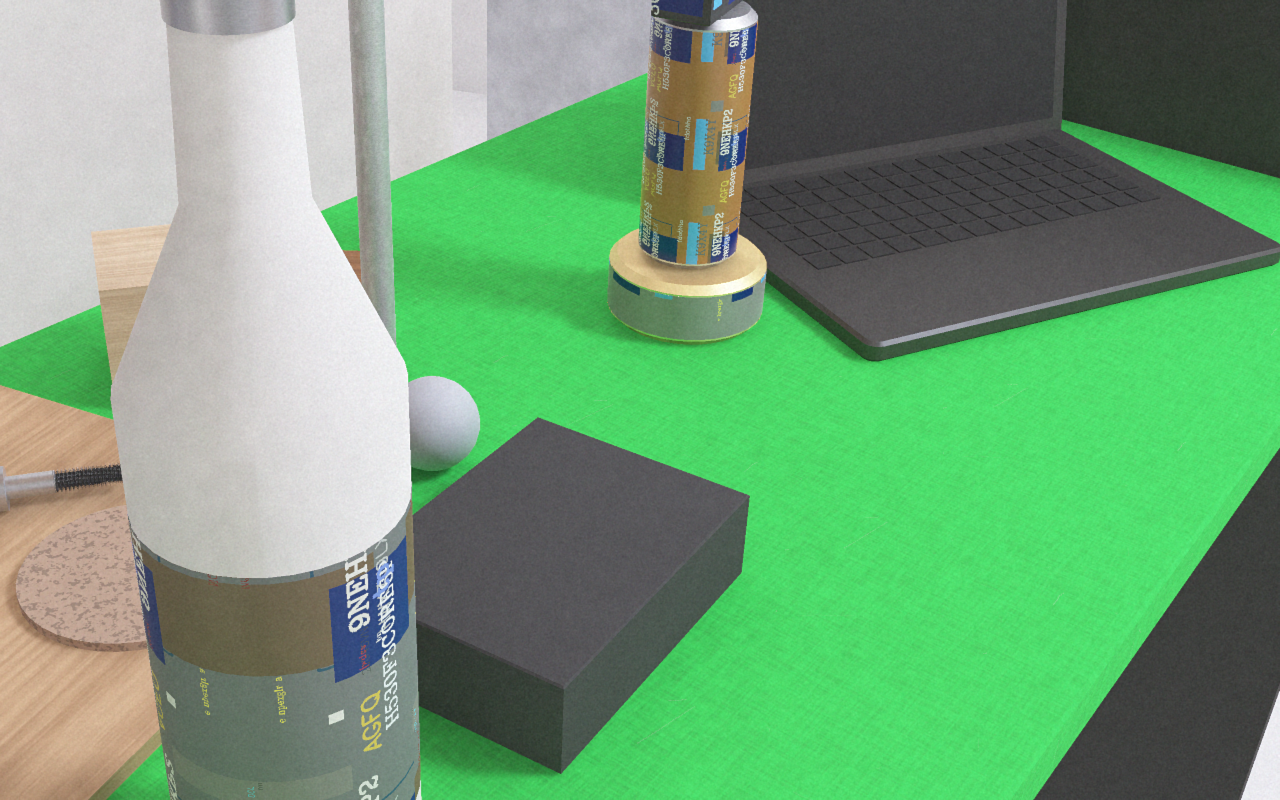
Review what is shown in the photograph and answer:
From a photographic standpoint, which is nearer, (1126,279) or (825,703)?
(825,703)

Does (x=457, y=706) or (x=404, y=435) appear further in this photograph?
(x=457, y=706)

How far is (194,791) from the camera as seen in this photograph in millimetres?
441

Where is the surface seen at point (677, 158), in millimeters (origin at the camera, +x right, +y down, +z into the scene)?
(19, -122, 776)

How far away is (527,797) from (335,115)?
0.974 m

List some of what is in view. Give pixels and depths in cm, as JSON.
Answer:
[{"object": "laptop", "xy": [950, 178], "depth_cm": 99.2}, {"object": "box", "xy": [563, 585], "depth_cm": 57.0}]

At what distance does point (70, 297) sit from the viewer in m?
1.221

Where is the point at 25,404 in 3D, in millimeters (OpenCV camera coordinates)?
(-286, 2, 718)

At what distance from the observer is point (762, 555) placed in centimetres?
66.0

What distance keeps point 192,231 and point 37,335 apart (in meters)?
0.465

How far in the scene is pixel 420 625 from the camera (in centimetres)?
54.8

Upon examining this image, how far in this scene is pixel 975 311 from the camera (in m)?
0.837

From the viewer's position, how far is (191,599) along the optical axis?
399 millimetres

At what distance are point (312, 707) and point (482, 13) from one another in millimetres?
2673

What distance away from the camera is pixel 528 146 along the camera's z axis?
3.394 ft

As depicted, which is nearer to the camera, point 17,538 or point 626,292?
point 17,538

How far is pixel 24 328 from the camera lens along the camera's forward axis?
1195 mm

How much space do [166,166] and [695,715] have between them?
2.790 ft
